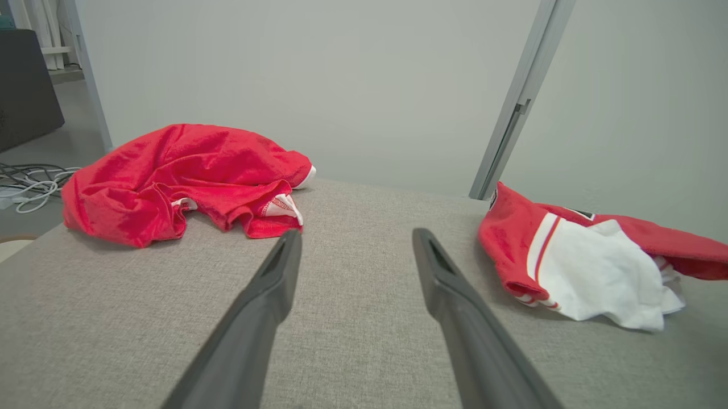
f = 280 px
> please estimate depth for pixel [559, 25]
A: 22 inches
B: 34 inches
A
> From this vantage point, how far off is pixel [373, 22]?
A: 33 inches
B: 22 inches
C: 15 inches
B
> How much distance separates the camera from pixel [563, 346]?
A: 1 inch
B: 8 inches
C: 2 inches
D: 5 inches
B
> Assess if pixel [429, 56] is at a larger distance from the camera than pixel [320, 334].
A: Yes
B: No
A
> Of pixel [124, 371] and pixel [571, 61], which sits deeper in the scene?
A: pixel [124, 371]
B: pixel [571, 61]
B
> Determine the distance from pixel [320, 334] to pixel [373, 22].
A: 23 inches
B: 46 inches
A
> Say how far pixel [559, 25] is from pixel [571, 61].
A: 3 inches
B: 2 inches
A
